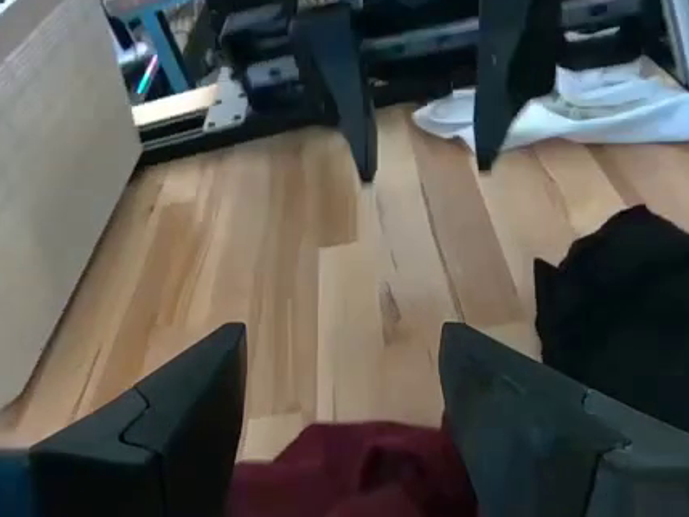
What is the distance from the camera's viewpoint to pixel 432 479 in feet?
0.733

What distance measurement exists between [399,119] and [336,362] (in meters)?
0.294

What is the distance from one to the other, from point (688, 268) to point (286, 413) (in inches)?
9.23

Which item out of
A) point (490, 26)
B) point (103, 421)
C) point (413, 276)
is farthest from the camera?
point (413, 276)

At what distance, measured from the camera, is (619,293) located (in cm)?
29.1

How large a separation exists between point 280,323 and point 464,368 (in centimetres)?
28.8

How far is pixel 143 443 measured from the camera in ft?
0.187

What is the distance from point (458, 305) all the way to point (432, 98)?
0.920ft

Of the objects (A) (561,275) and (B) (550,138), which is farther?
(B) (550,138)

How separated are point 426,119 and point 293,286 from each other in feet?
0.723

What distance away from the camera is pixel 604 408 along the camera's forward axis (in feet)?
0.237

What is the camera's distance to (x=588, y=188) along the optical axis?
39.8cm

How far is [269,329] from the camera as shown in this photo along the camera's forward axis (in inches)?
14.59

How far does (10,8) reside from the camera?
1.115 feet

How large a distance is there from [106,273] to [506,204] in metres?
0.351

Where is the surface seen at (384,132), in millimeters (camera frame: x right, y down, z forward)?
(39, -126, 524)

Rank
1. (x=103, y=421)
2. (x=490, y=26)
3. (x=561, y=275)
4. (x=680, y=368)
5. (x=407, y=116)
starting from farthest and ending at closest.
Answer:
(x=407, y=116)
(x=561, y=275)
(x=680, y=368)
(x=490, y=26)
(x=103, y=421)

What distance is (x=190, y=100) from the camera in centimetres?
69.1

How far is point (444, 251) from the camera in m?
0.388

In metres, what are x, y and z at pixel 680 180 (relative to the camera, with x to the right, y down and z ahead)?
(0.235, -0.055, 0.383)

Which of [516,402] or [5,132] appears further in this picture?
[5,132]

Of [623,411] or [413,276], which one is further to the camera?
[413,276]

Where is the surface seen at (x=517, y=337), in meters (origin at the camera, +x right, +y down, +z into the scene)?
(0.103, 0.048, 0.320)
